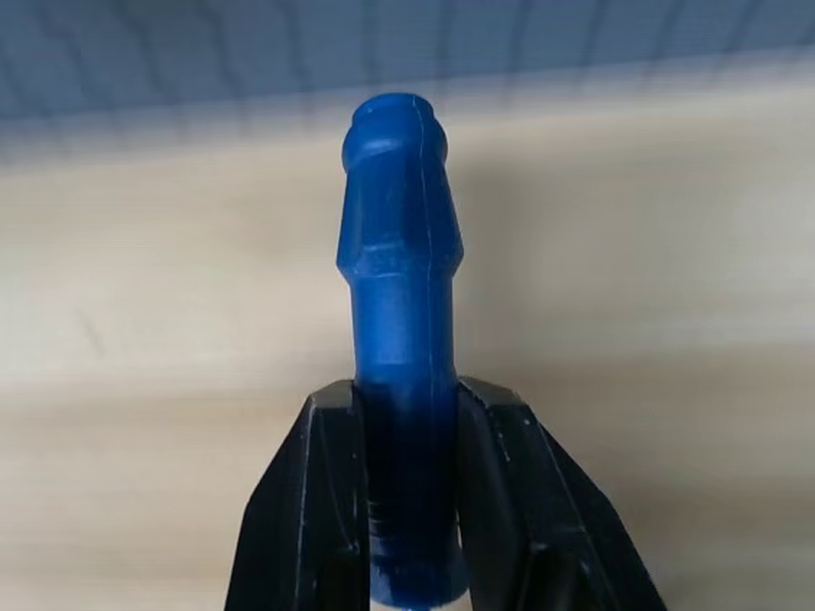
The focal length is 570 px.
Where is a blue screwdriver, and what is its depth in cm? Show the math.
Location: (399, 363)
Endpoints: (398, 94), (403, 607)
Apparent size = sqrt((403 - 398)^2 + (607 - 94)^2) = 513 px
Real size: about 8.6 cm
Depth = focal length * real size / apparent size = 570 * 8.6 / 513 = 9.6 cm
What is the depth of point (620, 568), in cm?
6.3
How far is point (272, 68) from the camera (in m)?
0.208
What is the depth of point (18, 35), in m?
0.199
